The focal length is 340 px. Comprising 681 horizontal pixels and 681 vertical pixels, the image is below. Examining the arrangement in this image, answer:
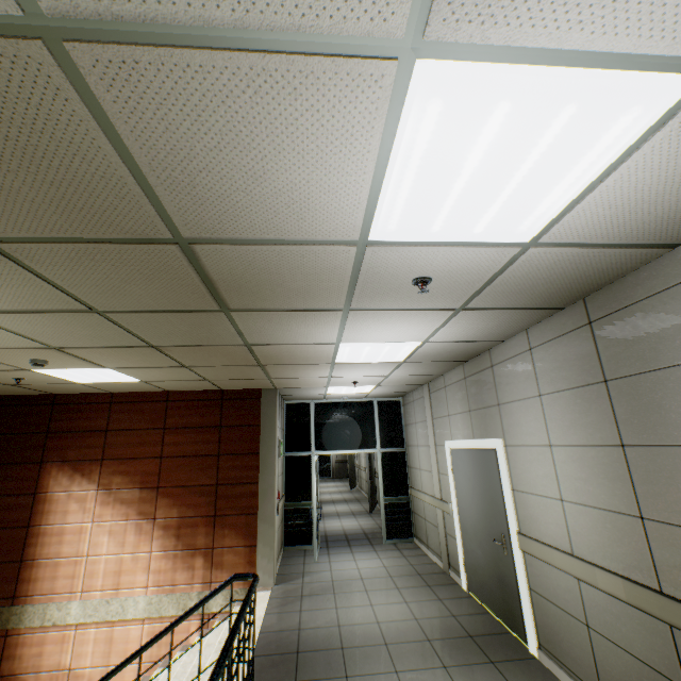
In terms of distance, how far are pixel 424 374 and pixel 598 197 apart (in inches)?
172

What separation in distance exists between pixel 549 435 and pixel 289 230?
316 centimetres

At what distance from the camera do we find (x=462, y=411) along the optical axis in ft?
17.3

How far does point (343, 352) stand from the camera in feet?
13.9

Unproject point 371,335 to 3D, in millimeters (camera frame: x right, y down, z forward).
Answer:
(334, -51, 3623)

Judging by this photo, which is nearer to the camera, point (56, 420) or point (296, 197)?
point (296, 197)

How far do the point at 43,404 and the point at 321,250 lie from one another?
6.99 metres

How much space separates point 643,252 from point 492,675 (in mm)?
3999

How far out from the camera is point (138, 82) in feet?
3.45

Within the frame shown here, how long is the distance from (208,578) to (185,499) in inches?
51.3

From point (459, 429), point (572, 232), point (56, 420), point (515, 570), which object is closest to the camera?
point (572, 232)

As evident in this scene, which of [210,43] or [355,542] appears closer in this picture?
[210,43]

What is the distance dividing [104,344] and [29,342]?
0.66 m

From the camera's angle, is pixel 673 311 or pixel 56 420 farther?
pixel 56 420

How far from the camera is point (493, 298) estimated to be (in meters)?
2.79

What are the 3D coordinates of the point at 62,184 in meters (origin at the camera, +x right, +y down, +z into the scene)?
(-1.17, -0.66, 1.44)

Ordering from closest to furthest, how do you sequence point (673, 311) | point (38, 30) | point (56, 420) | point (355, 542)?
point (38, 30), point (673, 311), point (56, 420), point (355, 542)

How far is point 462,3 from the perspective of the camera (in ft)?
2.93

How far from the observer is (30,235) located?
1.76 m

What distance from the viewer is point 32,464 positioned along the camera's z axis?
592 centimetres

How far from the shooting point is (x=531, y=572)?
143 inches

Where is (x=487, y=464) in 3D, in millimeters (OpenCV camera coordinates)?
(1936, 1628, 4473)

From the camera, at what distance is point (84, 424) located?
20.2 ft
